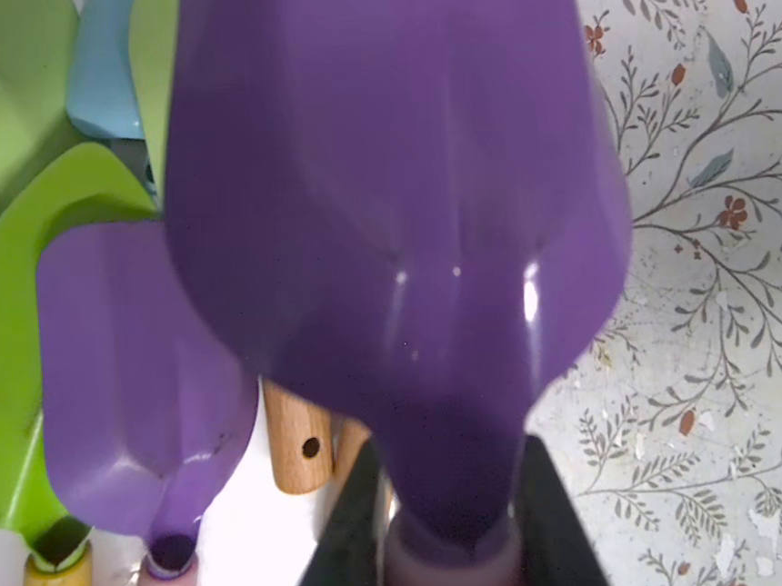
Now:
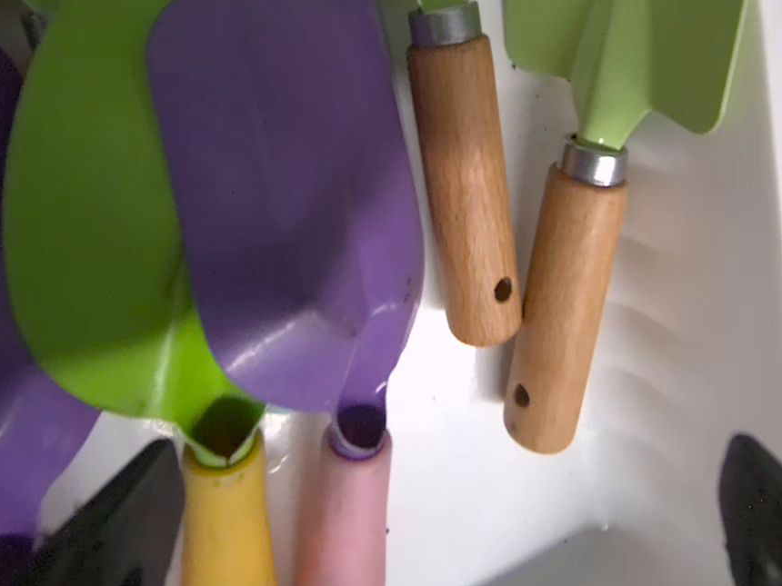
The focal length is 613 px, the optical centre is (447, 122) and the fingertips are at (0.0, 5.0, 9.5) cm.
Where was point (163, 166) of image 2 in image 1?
[38, 346]
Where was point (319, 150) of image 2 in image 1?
[154, 336]
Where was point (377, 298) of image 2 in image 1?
[192, 449]
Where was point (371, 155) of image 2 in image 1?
[198, 339]
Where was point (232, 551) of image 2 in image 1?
out of view
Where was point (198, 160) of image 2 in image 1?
[62, 342]
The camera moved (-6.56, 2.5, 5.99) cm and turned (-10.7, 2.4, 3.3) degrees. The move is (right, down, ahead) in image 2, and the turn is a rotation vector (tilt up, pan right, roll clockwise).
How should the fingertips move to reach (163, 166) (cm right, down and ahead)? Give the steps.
In image 1: (38, 346)
Lens distortion: small
With the camera's turn undone = (38, 346) rotated by (10.7, -2.4, -3.3) degrees = (33, 250)
Disparity in x = 33 − 163 = -130 px
Pixels from centre = 33 − 447 = -414 px
Depth = (focal length × move right − pixels from centre × move ahead) ÷ disparity = (613 × (-6.56) − (-414) × 5.99) ÷ (-130) = (-4021.28 − (-2479.86)) ÷ (-130) = -1541.42 ÷ (-130) = 11.9 cm
Right of the camera = (x − centre x) × depth ÷ focal length = (163 − 447) × 11.9 ÷ 613 = -5.5 cm
Down from the camera = (y − centre y) × depth ÷ focal length = (166 − 122) × 11.9 ÷ 613 = 0.9 cm
From the fingertips = (right, down, depth) − fingertips = (-5.5, 0.9, 11.9) − (0.0, 5.0, 9.5) = (-5.5, -4.1, 2.4) cm
Is that point where the fingertips would close? no
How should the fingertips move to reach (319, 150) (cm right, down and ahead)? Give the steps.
In image 1: (154, 336)
Lens distortion: small
With the camera's turn undone = (154, 336) rotated by (10.7, -2.4, -3.3) degrees = (146, 234)
Disparity in x = 146 − 319 = -173 px
Pixels from centre = 146 − 447 = -301 px
Depth = (focal length × move right − pixels from centre × move ahead) ÷ disparity = (613 × (-6.56) − (-301) × 5.99) ÷ (-173) = (-4021.28 − (-1802.99)) ÷ (-173) = -2218.29 ÷ (-173) = 12.8 cm
Right of the camera = (x − centre x) × depth ÷ focal length = (319 − 447) × 12.8 ÷ 613 = -2.7 cm
Down from the camera = (y − centre y) × depth ÷ focal length = (150 − 122) × 12.8 ÷ 613 = 0.6 cm
From the fingertips = (right, down, depth) − fingertips = (-2.7, 0.6, 12.8) − (0.0, 5.0, 9.5) = (-2.7, -4.4, 3.3) cm
Is that point where the fingertips would close? no
